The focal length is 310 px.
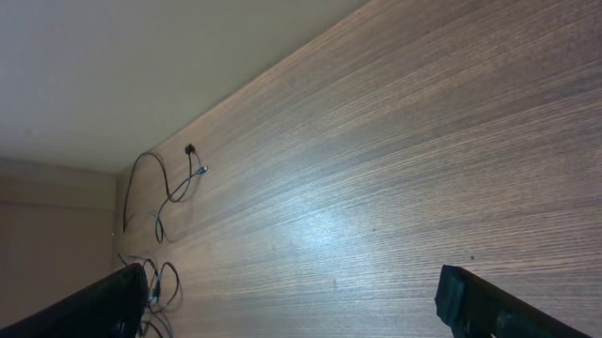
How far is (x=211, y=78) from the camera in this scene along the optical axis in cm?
56.5

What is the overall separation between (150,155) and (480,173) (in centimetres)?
75.6

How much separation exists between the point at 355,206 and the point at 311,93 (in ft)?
0.631

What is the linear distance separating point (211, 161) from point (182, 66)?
0.190 m

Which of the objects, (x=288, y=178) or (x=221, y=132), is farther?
(x=221, y=132)

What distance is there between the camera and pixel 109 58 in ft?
1.582

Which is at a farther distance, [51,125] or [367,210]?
[51,125]

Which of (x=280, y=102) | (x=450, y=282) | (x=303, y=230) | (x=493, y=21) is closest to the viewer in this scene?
(x=450, y=282)

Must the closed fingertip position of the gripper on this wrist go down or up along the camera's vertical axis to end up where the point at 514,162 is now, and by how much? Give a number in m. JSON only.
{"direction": "up", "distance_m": 0.040}

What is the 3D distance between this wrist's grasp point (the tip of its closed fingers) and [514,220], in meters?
0.285

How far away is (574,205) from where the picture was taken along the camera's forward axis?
0.265 m

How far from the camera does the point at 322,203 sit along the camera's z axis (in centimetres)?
43.3

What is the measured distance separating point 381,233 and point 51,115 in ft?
2.182

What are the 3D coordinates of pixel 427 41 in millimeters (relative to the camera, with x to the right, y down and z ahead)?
(159, -156, 373)

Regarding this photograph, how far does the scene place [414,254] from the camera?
0.342 metres

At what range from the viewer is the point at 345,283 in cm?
39.0

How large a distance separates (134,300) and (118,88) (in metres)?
0.577

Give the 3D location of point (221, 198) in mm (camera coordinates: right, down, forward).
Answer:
(-145, 57, 579)

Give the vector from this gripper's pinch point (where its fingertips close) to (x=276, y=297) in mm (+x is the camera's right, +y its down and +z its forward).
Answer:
(-33, 159, 364)

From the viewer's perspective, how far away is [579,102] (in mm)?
274

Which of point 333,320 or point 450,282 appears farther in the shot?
point 333,320

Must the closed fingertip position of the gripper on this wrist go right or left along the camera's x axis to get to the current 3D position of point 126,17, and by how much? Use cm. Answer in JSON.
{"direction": "left", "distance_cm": 23.4}

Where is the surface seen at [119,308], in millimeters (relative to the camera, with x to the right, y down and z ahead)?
(-47, 37, 80)

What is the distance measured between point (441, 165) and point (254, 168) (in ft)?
1.004

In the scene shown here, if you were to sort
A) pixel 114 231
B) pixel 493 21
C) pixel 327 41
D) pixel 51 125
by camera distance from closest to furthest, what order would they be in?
pixel 493 21 < pixel 327 41 < pixel 51 125 < pixel 114 231

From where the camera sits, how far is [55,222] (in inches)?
30.88

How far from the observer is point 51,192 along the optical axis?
0.794 metres
